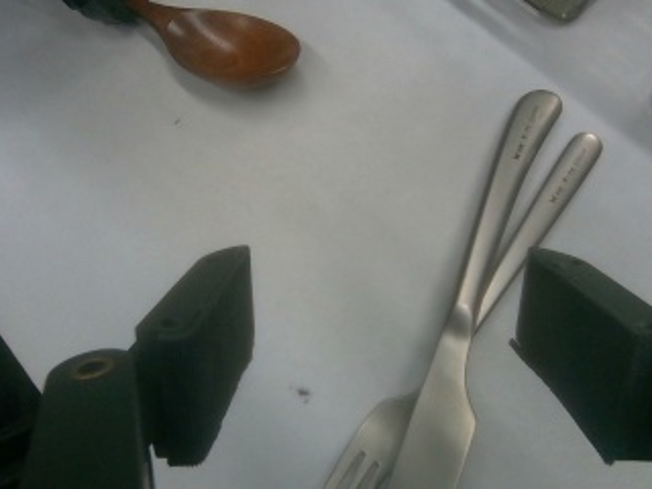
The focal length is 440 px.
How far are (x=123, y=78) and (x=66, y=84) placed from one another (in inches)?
1.08

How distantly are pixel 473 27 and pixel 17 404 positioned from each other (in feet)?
0.822

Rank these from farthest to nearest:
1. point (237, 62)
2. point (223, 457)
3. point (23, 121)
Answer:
point (23, 121)
point (237, 62)
point (223, 457)

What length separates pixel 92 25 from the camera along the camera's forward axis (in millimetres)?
219

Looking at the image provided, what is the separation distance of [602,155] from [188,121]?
0.180 metres

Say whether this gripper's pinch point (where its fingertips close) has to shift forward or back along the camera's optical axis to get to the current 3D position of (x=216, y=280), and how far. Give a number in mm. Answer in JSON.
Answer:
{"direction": "back", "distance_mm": 29}

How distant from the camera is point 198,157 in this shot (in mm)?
196

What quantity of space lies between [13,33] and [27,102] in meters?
0.042

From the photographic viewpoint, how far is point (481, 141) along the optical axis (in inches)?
7.34

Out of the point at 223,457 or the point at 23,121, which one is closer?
the point at 223,457

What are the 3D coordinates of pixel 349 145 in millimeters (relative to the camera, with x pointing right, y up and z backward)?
(10, 43, -191)

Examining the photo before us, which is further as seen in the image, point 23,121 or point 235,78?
point 23,121

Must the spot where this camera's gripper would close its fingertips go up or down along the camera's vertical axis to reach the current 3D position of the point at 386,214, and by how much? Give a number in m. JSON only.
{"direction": "up", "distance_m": 0.019}

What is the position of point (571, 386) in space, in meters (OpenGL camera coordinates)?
(0.045, -0.026, -0.080)

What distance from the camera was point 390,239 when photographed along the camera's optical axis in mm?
179

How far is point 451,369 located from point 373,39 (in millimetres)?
150

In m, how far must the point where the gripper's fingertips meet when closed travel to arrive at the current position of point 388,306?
0.063

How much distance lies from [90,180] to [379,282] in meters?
0.133

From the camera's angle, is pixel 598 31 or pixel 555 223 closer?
pixel 555 223

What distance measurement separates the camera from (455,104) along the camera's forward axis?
7.57 inches

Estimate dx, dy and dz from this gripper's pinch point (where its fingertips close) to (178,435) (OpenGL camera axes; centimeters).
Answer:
(-3.7, -2.3, 4.3)

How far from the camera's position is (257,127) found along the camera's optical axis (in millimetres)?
197

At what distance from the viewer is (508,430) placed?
0.156m

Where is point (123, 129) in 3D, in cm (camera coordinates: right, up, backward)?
(-9.1, 5.2, -20.3)

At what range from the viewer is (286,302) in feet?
0.576

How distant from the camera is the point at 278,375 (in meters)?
0.168

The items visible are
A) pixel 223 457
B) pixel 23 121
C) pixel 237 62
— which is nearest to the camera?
pixel 223 457
